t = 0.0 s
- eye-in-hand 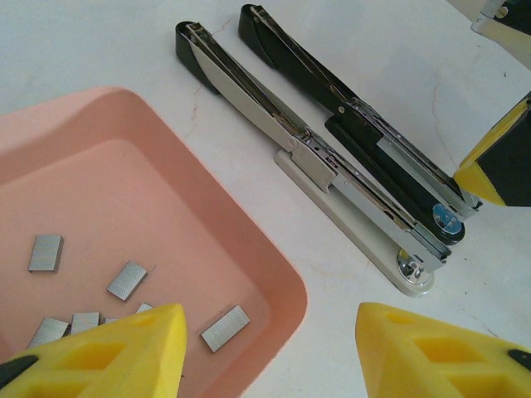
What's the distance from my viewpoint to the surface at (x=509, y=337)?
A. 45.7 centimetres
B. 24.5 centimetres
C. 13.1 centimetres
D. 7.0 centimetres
B.
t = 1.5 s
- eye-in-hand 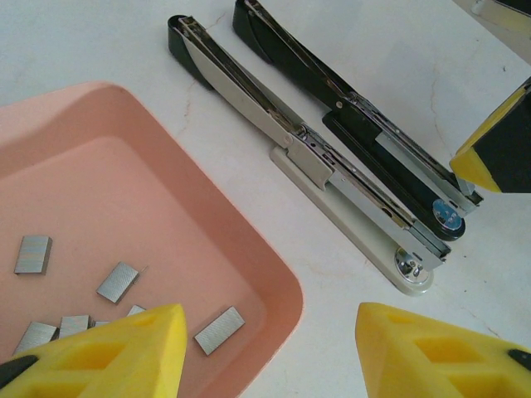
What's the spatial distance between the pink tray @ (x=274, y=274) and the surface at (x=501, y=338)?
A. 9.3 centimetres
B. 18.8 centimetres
B.
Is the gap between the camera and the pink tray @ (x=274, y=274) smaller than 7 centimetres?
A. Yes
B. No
B.
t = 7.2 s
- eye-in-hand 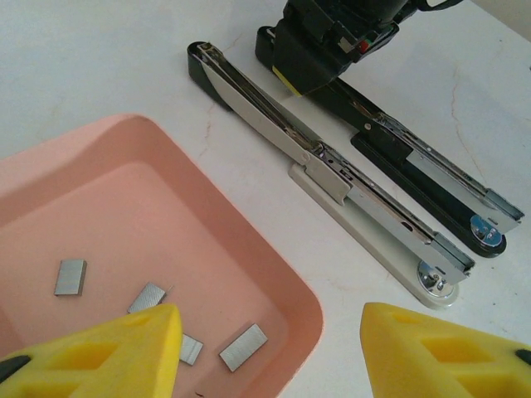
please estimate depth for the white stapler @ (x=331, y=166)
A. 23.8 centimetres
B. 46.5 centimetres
A.
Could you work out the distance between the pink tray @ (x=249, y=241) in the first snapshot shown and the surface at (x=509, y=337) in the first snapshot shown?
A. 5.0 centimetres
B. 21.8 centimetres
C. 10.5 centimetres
B.
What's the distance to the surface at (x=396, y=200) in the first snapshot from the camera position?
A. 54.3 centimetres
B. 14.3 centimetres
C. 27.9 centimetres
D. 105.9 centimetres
C.
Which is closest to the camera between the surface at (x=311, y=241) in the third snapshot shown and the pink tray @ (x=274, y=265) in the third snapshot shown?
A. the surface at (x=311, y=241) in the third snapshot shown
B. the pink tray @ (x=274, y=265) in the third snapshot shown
B.
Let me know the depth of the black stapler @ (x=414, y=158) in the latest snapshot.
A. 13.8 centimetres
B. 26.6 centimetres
B.
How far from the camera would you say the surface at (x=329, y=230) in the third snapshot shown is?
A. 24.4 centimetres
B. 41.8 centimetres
A.
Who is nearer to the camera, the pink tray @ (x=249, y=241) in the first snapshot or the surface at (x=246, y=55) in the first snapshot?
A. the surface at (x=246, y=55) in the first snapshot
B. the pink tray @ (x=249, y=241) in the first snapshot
B.
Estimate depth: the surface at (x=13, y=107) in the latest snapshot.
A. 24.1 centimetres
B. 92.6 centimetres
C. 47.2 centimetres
A.
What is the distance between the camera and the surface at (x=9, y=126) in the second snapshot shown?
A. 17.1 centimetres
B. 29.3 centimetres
A.
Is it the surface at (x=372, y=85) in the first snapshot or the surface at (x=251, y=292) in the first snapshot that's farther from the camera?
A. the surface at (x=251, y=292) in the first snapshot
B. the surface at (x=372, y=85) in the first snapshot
B.
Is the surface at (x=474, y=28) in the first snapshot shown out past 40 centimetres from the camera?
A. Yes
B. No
B.
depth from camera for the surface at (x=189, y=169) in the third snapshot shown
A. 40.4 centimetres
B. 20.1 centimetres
B.
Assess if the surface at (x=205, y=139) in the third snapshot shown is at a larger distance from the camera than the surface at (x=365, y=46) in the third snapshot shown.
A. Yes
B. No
A.
